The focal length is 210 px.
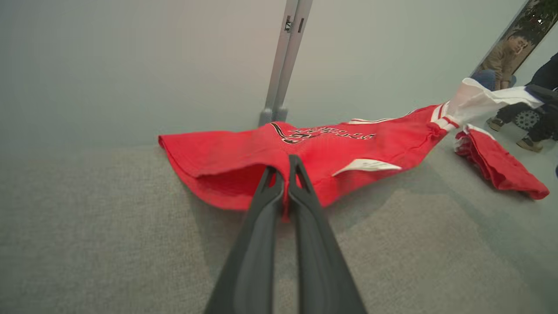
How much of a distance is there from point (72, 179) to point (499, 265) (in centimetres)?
49.8

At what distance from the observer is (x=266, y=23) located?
47.6 centimetres

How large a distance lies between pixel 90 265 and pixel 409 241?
30.7 centimetres

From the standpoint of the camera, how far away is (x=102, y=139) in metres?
0.507

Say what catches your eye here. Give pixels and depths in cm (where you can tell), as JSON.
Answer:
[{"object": "post", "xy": [283, 66], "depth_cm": 57.3}, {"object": "garment", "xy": [348, 143]}]

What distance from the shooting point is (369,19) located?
57.6cm

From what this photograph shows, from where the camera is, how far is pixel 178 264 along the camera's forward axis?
0.558 ft

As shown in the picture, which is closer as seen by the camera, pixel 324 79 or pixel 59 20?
pixel 59 20

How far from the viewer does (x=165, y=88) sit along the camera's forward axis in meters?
0.488

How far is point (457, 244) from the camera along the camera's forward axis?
0.828ft

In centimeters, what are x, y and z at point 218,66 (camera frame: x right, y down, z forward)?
(-14.3, -19.8, 50.0)

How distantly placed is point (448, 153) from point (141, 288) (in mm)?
555

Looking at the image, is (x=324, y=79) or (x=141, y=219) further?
(x=324, y=79)

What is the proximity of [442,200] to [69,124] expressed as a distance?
0.741m

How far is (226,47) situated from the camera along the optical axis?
0.479 meters

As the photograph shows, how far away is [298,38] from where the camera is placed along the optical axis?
0.539 metres

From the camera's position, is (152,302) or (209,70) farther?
(209,70)

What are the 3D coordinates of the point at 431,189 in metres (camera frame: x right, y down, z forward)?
(0.237, 0.061, 0.324)
